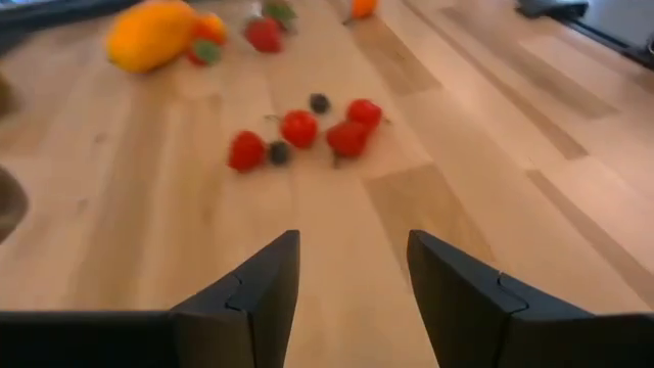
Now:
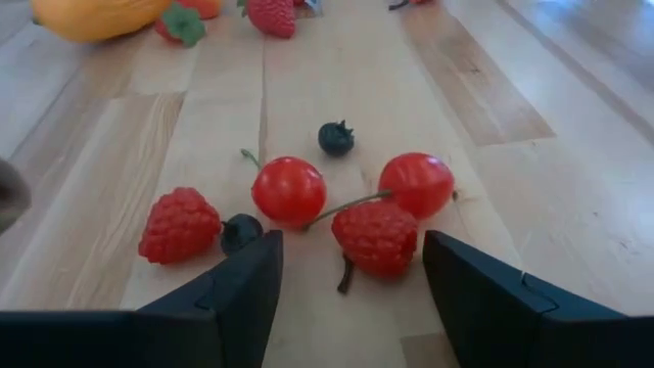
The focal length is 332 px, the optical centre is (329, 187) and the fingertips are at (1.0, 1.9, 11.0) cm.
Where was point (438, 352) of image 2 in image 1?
[383, 183]
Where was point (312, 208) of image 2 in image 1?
[312, 133]
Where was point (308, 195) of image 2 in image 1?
[309, 128]
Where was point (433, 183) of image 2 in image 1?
[371, 110]
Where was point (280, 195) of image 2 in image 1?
[296, 128]
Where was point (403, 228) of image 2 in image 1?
[358, 129]
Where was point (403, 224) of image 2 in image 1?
[358, 128]
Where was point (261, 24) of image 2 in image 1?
[258, 44]
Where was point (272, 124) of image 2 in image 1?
[279, 102]
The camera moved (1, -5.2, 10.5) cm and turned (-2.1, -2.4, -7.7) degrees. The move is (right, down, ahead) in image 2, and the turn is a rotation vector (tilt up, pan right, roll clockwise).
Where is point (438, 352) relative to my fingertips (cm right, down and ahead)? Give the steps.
In image 1: (383, 183)
Lens distortion: small
With the camera's turn undone = (383, 183) rotated by (2.1, 2.4, 7.7) degrees = (398, 179)
Shift in y = 179 - 352 = -173 px
Pixels from centre = 179 - 187 = -8 px
Depth = (focal length * move down - pixels from centre * move ahead) / shift = (332 * (-5.2) - (-8) * 10.5) / (-173) = (-1726.4 - (-84)) / (-173) = -1642.4 / (-173) = 9.5 cm
Right of the camera = (x - centre x) * depth / focal length = (438 - 329) * 9.5 / 332 = 3.1 cm
Down from the camera = (y - centre y) * depth / focal length = (352 - 187) * 9.5 / 332 = 4.7 cm
From the fingertips = (right, down, depth) - fingertips = (3.1, 4.7, 9.5) - (1.0, 1.9, 11.0) = (2.1, 2.8, -1.5) cm
Between the fingers? no
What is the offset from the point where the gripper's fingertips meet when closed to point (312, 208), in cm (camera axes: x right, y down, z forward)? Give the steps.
In image 1: (312, 133)
Lens distortion: small
With the camera's turn undone = (312, 133) rotated by (2.1, 2.4, 7.7) degrees = (334, 120)
Shift in y = 120 - 208 = -88 px
Pixels from centre = 120 - 187 = -67 px
Depth = (focal length * move down - pixels from centre * move ahead) / shift = (332 * (-5.2) - (-67) * 10.5) / (-88) = (-1726.4 - (-703.5)) / (-88) = -1022.9 / (-88) = 11.6 cm
Right of the camera = (x - centre x) * depth / focal length = (312 - 329) * 11.6 / 332 = -0.6 cm
Down from the camera = (y - centre y) * depth / focal length = (208 - 187) * 11.6 / 332 = 0.7 cm
From the fingertips = (right, down, depth) - fingertips = (-0.6, 0.7, 11.6) - (1.0, 1.9, 11.0) = (-1.6, -1.2, 0.6) cm
Between the fingers? maybe
